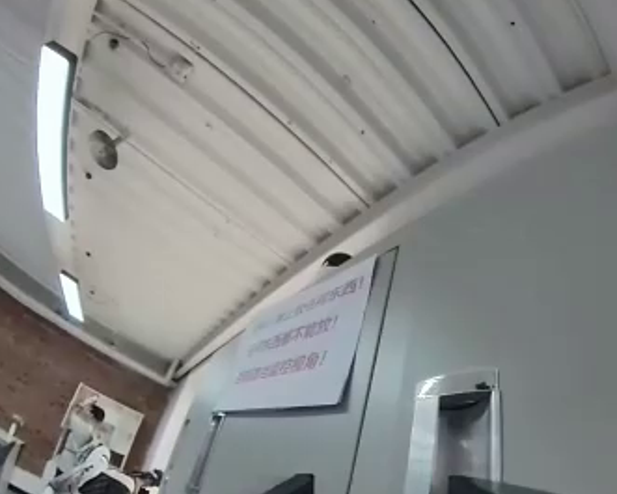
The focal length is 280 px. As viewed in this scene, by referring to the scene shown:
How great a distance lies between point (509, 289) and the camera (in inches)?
4.69

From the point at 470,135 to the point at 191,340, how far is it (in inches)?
137.66

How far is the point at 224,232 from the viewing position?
6.452 feet

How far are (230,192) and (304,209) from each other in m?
0.455

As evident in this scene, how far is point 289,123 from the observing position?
1.366 metres

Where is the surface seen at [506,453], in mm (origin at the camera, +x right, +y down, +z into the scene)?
(75, 77, 71)

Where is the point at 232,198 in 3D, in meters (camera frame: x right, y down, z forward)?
(-0.448, -0.290, 1.762)

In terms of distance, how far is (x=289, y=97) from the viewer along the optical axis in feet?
4.256

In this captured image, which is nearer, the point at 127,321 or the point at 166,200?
the point at 166,200

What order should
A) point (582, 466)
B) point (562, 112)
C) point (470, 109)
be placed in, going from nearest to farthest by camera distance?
point (582, 466)
point (562, 112)
point (470, 109)

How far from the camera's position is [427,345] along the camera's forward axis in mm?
140

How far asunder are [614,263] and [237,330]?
2.607 metres

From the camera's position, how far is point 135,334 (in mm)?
3827

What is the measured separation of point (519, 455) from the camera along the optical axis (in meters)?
0.060

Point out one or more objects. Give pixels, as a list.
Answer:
- handle (466,433)

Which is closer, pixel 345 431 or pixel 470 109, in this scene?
pixel 345 431

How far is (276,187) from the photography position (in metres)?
1.616

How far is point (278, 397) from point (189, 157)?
1.695 metres
